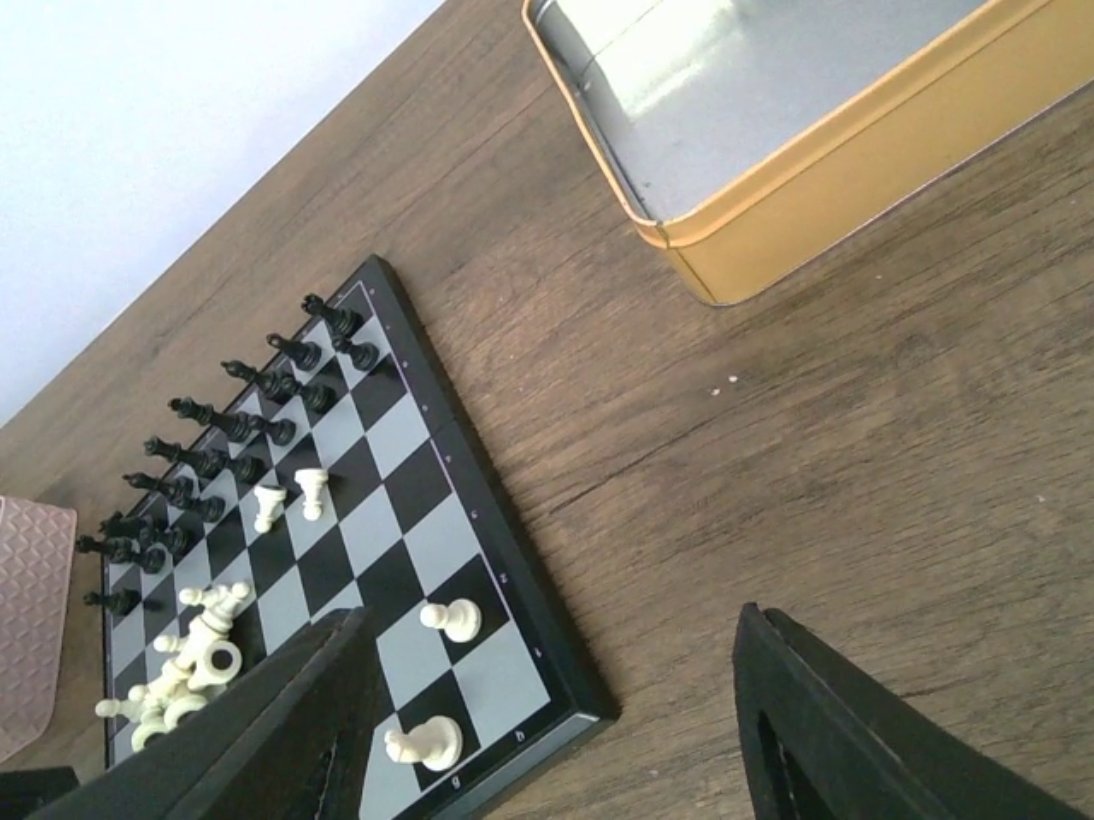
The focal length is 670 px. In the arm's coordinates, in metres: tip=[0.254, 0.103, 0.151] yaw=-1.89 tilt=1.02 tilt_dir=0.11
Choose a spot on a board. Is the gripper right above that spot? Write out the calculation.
Board: pixel (419, 528)
Going straight down, the gripper lands at: (814, 692)
Gap right in the image ≈ -0.150 m
Gap up in the image ≈ 0.068 m
Image right, in the arm's axes = (cos(yaw), sin(yaw)) = (cos(-1.89), sin(-1.89)) = (-0.314, -0.949)
Image up, in the arm's axes = (-sin(yaw), cos(yaw)) = (0.949, -0.314)
Move = gap right × image right + gap up × image up = -0.150 × (-0.314, -0.949) + 0.068 × (0.949, -0.314) = (0.112, 0.121) m
Target = tip + move = (0.254, 0.103) + (0.112, 0.121) = (0.366, 0.224) m
Distance to move = √(0.112² + 0.121²) = 0.165 m
Lined up (within 0.02 m)? 0.165 ≥ 0.02, so no
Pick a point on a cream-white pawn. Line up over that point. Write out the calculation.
Cream-white pawn: pixel (462, 619)
Going straight down, the gripper lands at: (814, 692)
Gap right in the image ≈ -0.117 m
Gap up in the image ≈ 0.027 m
Image right, in the arm's axes = (cos(yaw), sin(yaw)) = (cos(-1.89), sin(-1.89)) = (-0.314, -0.949)
Image up, in the arm's axes = (-sin(yaw), cos(yaw)) = (0.949, -0.314)
Move = gap right × image right + gap up × image up = -0.117 × (-0.314, -0.949) + 0.027 × (0.949, -0.314) = (0.062, 0.103) m
Target = tip + move = (0.254, 0.103) + (0.062, 0.103) = (0.316, 0.206) m
Distance to move = √(0.062² + 0.103²) = 0.120 m
Lined up to begin with (within 0.02 m)? 0.120 ≥ 0.02, so no
